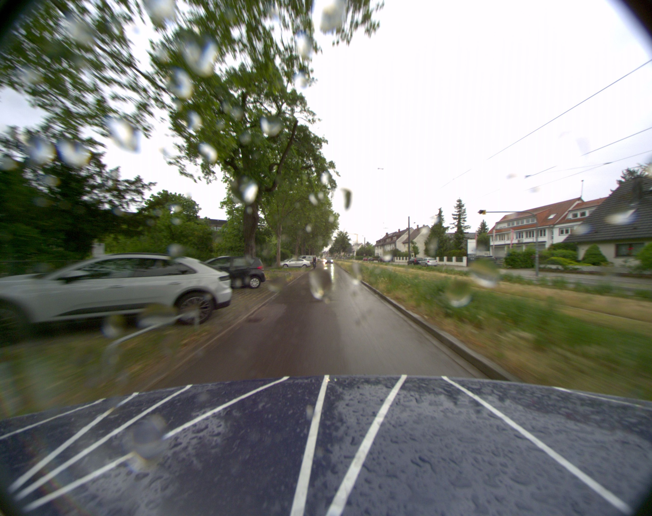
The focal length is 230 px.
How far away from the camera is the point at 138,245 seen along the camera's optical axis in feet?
42.9

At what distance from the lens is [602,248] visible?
21.0 m

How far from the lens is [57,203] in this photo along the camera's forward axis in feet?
28.3

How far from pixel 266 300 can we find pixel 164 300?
4.32 metres

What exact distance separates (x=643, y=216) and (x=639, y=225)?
4.16 feet

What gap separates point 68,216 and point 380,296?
11854mm

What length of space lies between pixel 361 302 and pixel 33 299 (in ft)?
25.6

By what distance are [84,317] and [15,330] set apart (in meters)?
0.79

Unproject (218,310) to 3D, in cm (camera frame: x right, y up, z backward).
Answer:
(-267, -122, -565)

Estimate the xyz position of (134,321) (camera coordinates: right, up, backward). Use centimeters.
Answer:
(-395, -125, -470)

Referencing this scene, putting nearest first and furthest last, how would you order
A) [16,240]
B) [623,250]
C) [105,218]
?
1. [16,240]
2. [105,218]
3. [623,250]

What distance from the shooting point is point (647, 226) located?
1840 centimetres

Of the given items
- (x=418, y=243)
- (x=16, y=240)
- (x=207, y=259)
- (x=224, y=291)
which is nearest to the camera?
(x=224, y=291)

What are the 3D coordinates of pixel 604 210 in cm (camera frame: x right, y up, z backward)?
(2801, 504, -2310)

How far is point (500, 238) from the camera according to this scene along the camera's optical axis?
6064 centimetres

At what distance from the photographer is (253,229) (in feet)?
45.6

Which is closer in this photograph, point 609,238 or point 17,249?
point 17,249

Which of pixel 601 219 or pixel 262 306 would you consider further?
pixel 601 219

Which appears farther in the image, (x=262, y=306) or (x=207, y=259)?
(x=207, y=259)

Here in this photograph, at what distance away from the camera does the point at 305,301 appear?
346 inches

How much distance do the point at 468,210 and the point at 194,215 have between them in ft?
149

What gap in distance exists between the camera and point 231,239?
28323mm

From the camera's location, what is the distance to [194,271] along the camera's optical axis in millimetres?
5487
